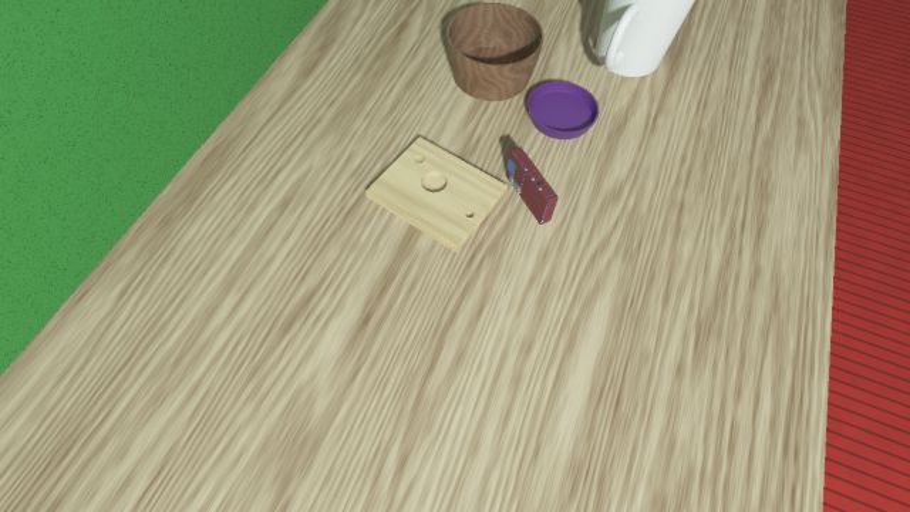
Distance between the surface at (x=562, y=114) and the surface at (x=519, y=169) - 11.4 centimetres
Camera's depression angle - 61 degrees
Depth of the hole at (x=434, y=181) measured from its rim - 0.7 centimetres
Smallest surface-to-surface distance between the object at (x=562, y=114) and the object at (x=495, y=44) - 1.3 centimetres
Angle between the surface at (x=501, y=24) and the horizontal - 82 degrees
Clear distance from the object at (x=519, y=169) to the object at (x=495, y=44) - 9.0 centimetres
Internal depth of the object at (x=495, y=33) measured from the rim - 4.8 centimetres
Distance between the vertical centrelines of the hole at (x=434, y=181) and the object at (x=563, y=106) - 16.1 centimetres
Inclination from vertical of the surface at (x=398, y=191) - 90 degrees
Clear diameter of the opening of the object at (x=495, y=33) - 9.4 centimetres
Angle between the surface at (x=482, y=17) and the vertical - 6 degrees
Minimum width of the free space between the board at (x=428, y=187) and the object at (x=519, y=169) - 0.8 centimetres
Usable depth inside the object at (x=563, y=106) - 1.0 centimetres
